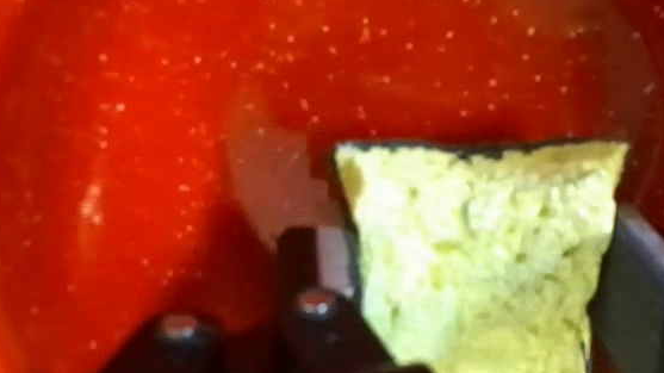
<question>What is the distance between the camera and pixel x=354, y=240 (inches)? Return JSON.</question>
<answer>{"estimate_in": 6}</answer>
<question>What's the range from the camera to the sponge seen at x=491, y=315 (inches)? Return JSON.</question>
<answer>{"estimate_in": 6}</answer>
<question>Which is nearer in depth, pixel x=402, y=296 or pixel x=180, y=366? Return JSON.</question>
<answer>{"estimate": "pixel x=180, y=366"}</answer>
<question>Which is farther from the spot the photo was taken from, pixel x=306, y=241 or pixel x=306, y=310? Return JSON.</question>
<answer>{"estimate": "pixel x=306, y=241"}</answer>
